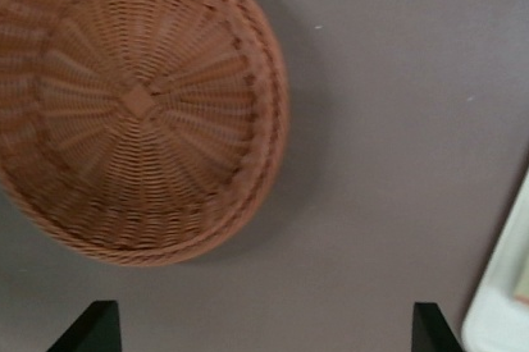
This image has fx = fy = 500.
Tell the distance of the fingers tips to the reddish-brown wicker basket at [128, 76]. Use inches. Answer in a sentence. The fingertips are 13.9 inches from the reddish-brown wicker basket.
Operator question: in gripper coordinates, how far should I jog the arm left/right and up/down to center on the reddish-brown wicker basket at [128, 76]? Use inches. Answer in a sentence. The alignment correction needed for the reddish-brown wicker basket at [128, 76] in the tool frame is 5.9 inches left and 2.8 inches up.
